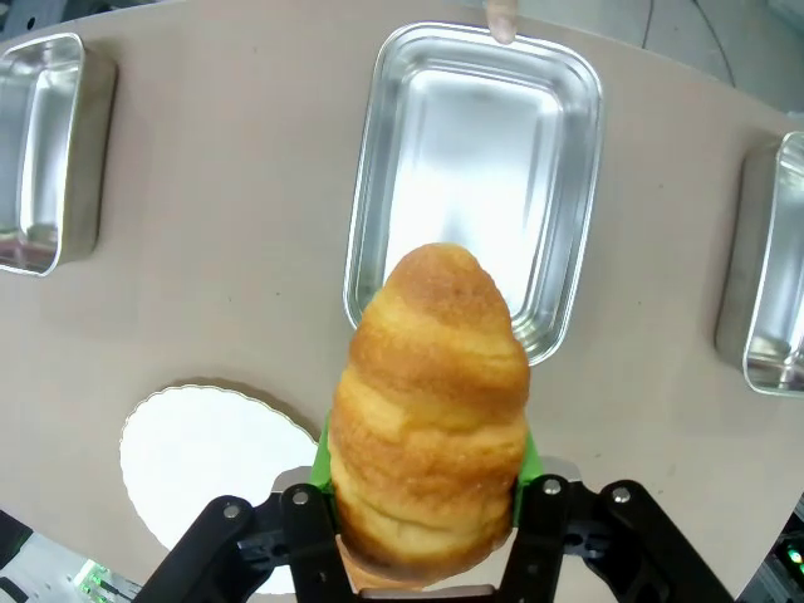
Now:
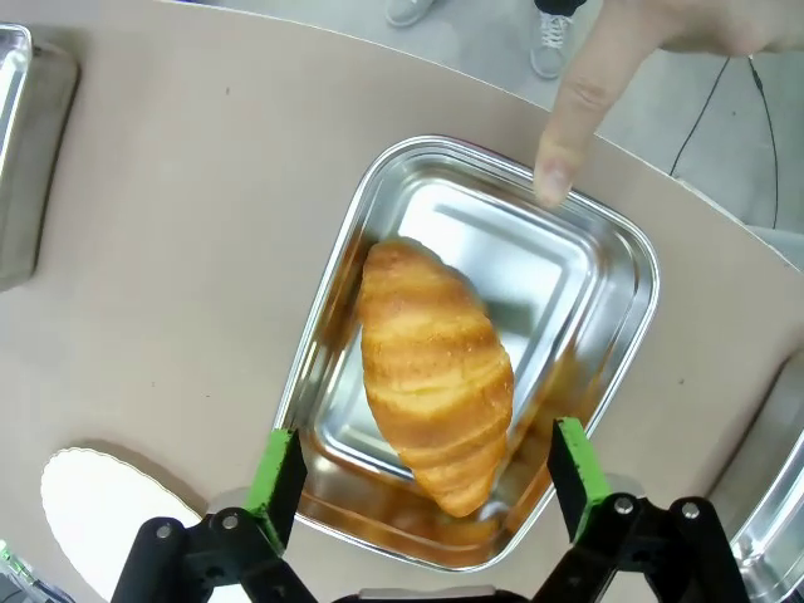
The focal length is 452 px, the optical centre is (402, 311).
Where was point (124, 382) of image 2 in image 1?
[200, 311]
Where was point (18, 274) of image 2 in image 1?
[86, 243]
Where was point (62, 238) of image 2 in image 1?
[124, 205]
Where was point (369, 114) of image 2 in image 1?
[366, 42]
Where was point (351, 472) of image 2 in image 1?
hidden
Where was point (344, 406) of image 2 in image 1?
hidden
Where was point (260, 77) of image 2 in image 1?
[278, 36]
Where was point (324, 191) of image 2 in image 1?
[346, 101]
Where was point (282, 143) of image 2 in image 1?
[305, 77]
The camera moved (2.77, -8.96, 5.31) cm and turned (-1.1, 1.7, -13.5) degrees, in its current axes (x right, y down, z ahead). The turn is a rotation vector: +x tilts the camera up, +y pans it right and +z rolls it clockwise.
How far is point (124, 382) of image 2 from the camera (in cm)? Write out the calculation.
In image 1: (200, 311)
Lens distortion: too large to triangulate
Depth by eye ≈ 25.9 cm
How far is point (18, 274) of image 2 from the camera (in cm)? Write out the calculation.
In image 1: (86, 243)
Lens distortion: too large to triangulate
Depth by eye ≈ 22.8 cm
